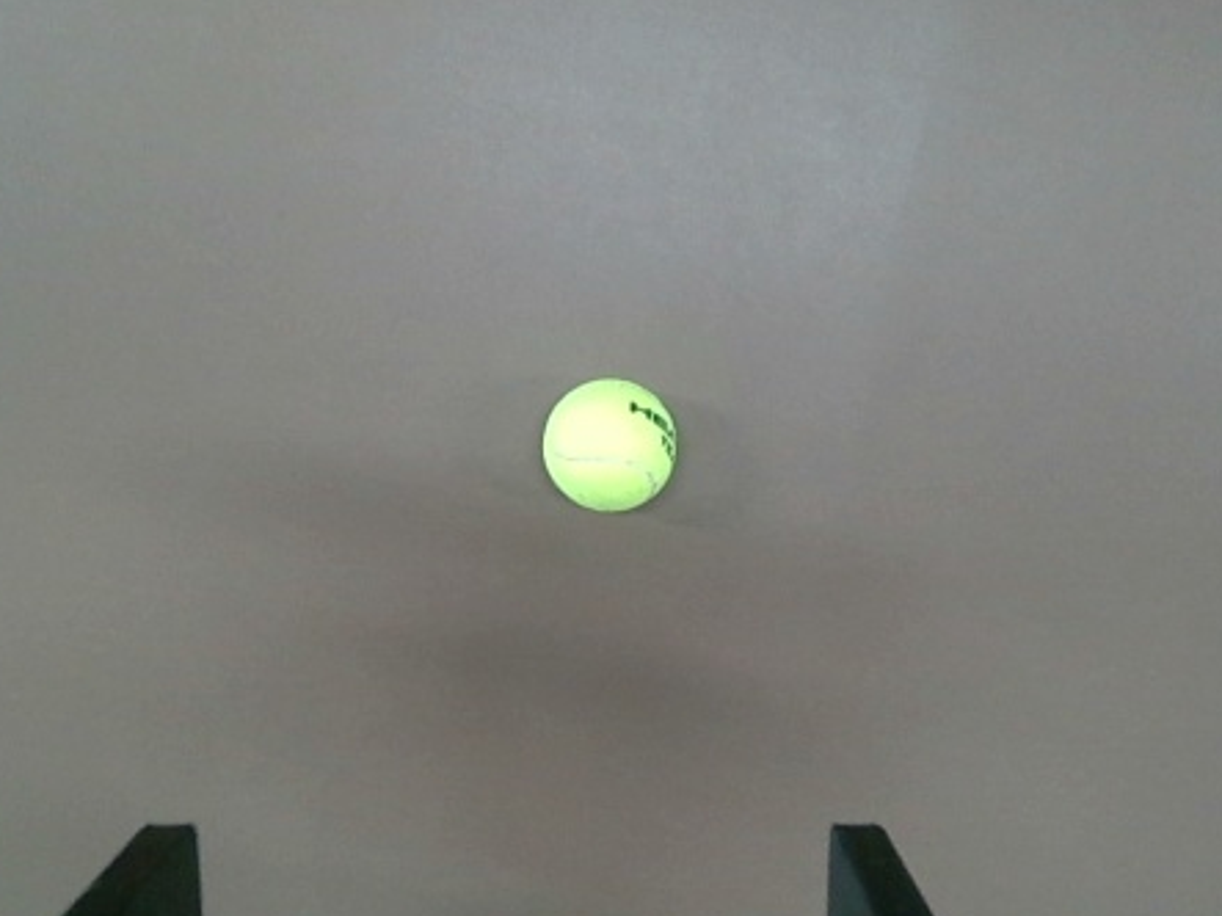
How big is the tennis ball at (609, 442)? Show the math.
Physical size ≈ 6.4 cm
Edges: (609, 379), (609, 511)
Size in the image = 511 − 379 = 132 px
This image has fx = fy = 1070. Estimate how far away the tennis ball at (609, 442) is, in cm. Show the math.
Distance = focal length × physical size ÷ size in the image = 1070 × 6.4 ÷ 132 = 51.9 cm
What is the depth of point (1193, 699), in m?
0.565
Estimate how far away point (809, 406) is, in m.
0.557
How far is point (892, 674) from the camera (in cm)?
57.4
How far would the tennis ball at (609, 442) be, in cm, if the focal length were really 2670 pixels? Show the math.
Distance = focal length × physical size ÷ size in the image = 2670 × 6.4 ÷ 132 = 129.5 cm
